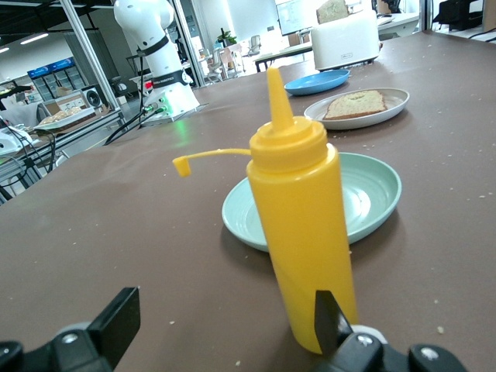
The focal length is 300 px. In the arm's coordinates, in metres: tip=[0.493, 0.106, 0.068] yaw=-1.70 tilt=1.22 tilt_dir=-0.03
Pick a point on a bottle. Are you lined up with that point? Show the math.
Bottle: pixel (293, 172)
Spot straight below the gripper: below the picture
Offset right in the picture: about 0.049 m
Offset up in the picture: about 0.006 m
Picture right, in the arm's axes = (cos(yaw), sin(yaw)) = (cos(-1.70), sin(-1.70)) = (-0.129, -0.992)
Picture up, in the arm's axes = (-sin(yaw), cos(yaw)) = (0.992, -0.129)
Move = offset right * picture right + offset up * picture up = 0.049 * (-0.129, -0.992) + 0.006 * (0.992, -0.129) = (0.000, -0.049) m
New position = tip + move = (0.493, 0.106) + (0.000, -0.049) = (0.493, 0.057) m
Length of the move = sqrt(0.000^2 + (-0.049)^2) = 0.049 m
Lined up (within 0.02 m)? 0.049 >= 0.02, so no
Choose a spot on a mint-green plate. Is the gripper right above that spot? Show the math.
Mint-green plate: pixel (370, 182)
Spot straight below the gripper: below the picture
Offset right in the picture: about 0.142 m
Offset up in the picture: about 0.193 m
Picture right, in the arm's axes = (cos(yaw), sin(yaw)) = (cos(-1.70), sin(-1.70)) = (-0.129, -0.992)
Picture up, in the arm's axes = (-sin(yaw), cos(yaw)) = (0.992, -0.129)
Move = offset right * picture right + offset up * picture up = 0.142 * (-0.129, -0.992) + 0.193 * (0.992, -0.129) = (0.173, -0.166) m
New position = tip + move = (0.493, 0.106) + (0.173, -0.166) = (0.666, -0.060) m
Length of the move = sqrt(0.173^2 + (-0.166)^2) = 0.240 m
Lined up (within 0.02 m)? 0.240 >= 0.02, so no
